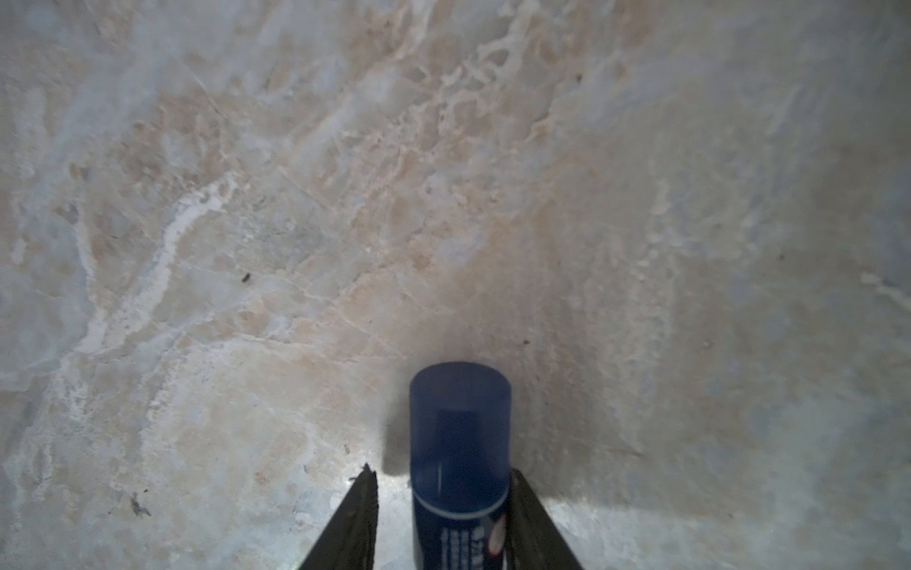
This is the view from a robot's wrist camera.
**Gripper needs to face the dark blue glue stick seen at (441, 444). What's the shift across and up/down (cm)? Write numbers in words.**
right: zero centimetres / up: three centimetres

